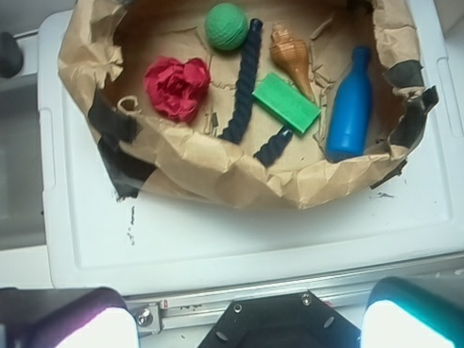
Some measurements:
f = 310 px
The object referred to as the green block near <285, 101> is roughly 62 millimeters long.
The green ball near <227, 26> is roughly 40 millimeters across.
From where the picture was taken, the shell near <291, 53> is about 283 millimeters away.
The red fabric flower near <176, 85> and the green block near <285, 101> are 100 millimeters apart.
The green block near <285, 101> has a width of 32 millimeters.
Measured from the camera, the blue bottle near <350, 112> is 275 millimeters away.
